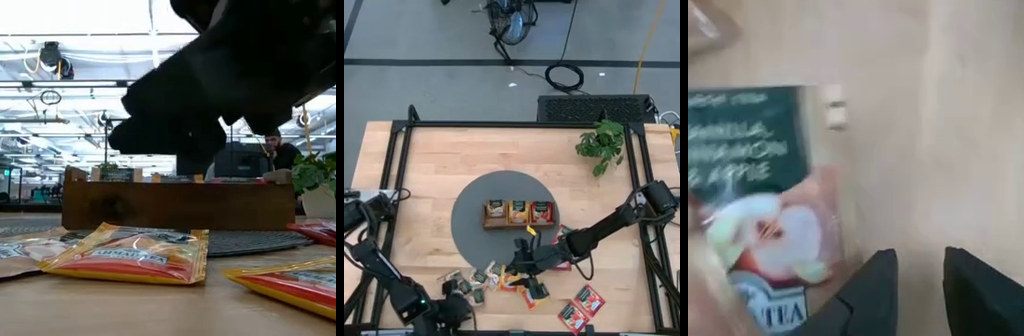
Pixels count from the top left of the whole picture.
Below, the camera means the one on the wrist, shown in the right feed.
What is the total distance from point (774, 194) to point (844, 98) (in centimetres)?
3.8

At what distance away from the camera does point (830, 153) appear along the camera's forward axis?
100 mm

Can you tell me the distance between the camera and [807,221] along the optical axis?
0.304 feet

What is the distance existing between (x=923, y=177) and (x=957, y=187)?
0.011 meters

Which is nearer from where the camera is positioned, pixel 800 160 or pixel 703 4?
pixel 800 160

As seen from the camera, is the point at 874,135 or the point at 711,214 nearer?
the point at 711,214

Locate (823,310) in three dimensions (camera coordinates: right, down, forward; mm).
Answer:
(-6, 25, 68)

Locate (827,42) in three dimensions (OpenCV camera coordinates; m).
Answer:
(-0.009, -0.039, 0.124)

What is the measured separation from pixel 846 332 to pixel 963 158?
2.74 inches

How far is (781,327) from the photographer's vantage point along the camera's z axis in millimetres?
87

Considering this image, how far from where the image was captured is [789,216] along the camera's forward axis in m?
0.092

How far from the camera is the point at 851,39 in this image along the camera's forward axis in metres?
0.125

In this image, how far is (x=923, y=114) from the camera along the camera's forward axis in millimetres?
117

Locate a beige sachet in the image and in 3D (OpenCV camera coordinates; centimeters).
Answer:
(752,199), at (-2.4, 0.8, 9.2)

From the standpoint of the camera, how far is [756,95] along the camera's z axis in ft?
0.329

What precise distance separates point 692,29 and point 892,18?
62 millimetres

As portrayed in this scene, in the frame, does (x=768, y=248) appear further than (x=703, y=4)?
No

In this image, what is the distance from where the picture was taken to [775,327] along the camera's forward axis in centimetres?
8.7
